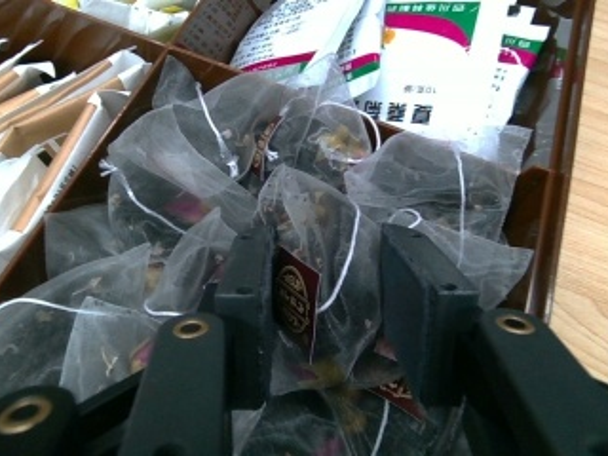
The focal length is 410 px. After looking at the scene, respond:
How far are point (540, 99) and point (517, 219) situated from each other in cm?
5.2

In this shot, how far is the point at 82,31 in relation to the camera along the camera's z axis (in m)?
0.139

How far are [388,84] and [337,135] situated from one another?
4.5 cm

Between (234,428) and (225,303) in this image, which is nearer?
(225,303)

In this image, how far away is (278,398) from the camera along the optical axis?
0.100 metres

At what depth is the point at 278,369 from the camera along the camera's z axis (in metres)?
0.088

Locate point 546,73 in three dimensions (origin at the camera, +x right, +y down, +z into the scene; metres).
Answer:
(0.091, -0.059, 0.158)

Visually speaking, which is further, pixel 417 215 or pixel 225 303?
pixel 417 215

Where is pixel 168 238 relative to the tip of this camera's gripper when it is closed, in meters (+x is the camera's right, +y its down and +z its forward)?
(-0.044, -0.003, 0.004)

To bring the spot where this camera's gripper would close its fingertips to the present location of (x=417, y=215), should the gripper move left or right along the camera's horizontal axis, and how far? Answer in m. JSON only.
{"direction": "right", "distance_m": 0.026}

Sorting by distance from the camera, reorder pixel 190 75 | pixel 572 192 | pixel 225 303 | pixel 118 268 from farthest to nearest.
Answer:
pixel 572 192 > pixel 190 75 > pixel 118 268 > pixel 225 303

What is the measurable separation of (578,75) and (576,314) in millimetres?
94

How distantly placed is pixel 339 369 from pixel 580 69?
0.120 m

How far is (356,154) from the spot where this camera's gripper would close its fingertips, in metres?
0.031

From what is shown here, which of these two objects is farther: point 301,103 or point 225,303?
point 301,103

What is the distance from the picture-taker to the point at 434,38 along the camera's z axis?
15.4cm

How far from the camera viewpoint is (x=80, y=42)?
142 mm

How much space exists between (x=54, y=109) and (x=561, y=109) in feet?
0.507

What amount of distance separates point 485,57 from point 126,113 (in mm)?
126

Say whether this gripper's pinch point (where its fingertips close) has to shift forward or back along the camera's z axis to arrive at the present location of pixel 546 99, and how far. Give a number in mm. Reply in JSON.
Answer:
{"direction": "forward", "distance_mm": 32}

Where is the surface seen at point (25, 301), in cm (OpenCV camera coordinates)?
(-6.4, 1.7, 9.3)

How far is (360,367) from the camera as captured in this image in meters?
0.101

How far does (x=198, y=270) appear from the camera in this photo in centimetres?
10.5

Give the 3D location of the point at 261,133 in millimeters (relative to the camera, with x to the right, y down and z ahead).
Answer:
(-13, -28, 122)

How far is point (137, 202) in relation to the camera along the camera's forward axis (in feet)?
0.371

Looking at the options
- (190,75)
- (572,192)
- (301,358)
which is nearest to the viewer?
(301,358)

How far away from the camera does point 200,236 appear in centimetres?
11.0
